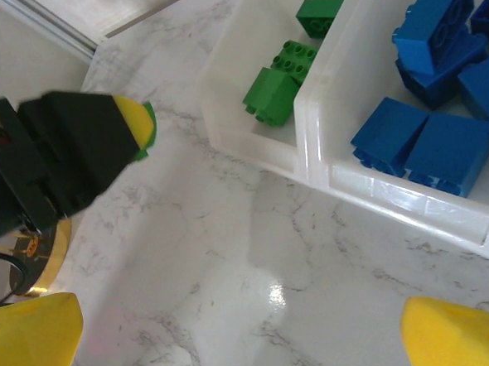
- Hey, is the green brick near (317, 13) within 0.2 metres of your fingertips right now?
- no
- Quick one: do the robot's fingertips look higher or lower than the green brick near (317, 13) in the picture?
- lower
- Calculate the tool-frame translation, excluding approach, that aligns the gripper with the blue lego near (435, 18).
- right by 0.107 metres and up by 0.082 metres
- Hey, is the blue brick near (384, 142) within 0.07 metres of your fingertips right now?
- no
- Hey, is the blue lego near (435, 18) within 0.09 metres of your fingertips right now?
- no
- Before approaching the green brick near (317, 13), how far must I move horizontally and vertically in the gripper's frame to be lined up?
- right by 0.065 metres and up by 0.091 metres
